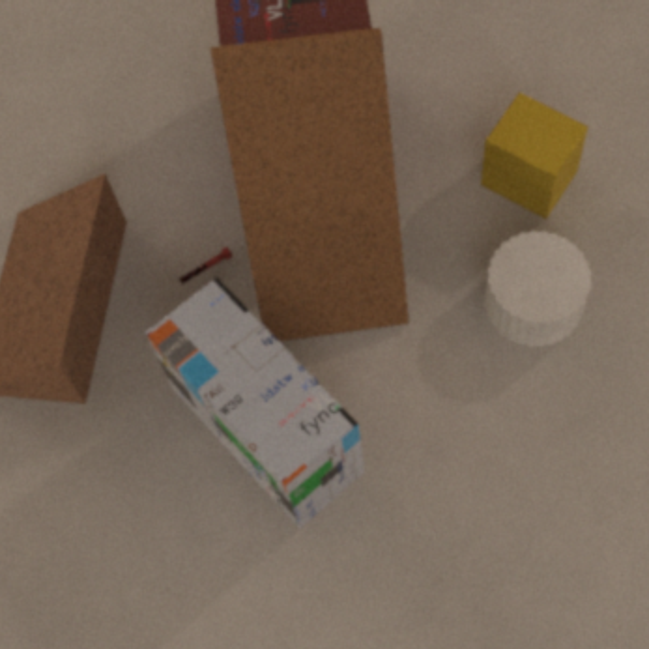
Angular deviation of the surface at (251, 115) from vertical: 30°
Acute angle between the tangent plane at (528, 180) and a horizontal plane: 90°
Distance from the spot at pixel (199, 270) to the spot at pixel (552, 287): 137 mm
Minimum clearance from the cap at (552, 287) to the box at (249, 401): 75 mm
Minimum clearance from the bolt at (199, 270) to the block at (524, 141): 104 mm
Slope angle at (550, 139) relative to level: 0°
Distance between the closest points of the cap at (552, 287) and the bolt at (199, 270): 100 mm
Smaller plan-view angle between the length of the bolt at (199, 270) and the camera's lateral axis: 34°
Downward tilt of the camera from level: 65°
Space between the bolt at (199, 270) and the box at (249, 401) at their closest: 31 mm
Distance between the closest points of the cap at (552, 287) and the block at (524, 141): 18 mm
